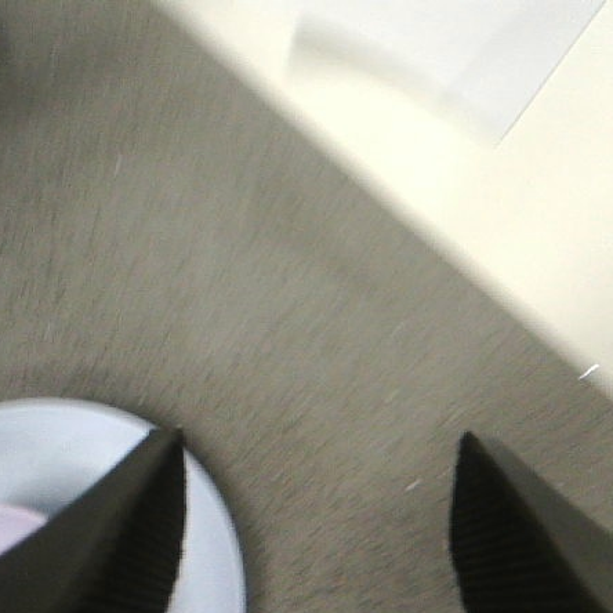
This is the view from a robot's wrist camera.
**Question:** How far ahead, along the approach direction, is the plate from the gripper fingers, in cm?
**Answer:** approximately 22 centimetres

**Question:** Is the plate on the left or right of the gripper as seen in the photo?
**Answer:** left

